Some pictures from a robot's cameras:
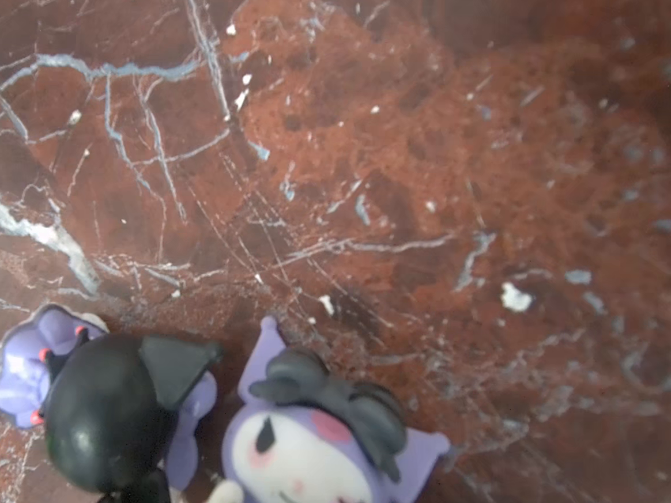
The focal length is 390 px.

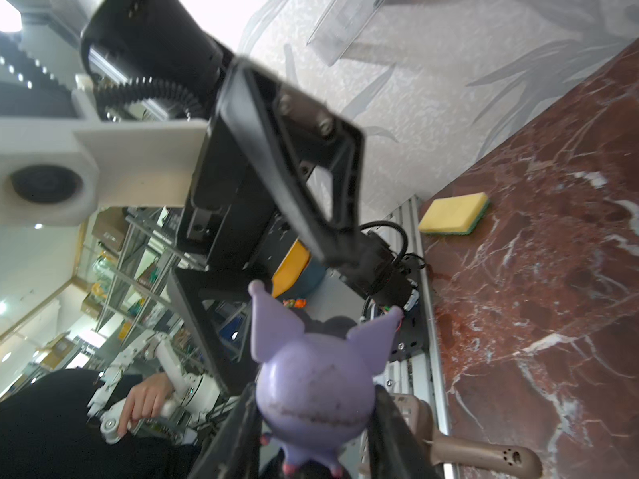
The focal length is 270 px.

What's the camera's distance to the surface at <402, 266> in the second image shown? 51.2 cm
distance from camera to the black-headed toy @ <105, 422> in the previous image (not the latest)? 7.5 cm
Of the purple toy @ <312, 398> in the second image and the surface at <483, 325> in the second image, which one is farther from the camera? The surface at <483, 325> in the second image
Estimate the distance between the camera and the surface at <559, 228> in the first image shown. 10.4 cm
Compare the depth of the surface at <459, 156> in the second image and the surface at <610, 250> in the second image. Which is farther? The surface at <459, 156> in the second image
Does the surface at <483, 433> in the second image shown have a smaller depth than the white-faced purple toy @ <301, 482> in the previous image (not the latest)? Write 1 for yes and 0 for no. 0
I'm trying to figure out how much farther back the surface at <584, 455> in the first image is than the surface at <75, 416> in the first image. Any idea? 2.3 cm
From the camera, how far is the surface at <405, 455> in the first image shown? 8.7 cm
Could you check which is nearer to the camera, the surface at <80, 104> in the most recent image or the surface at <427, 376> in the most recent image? The surface at <80, 104> in the most recent image
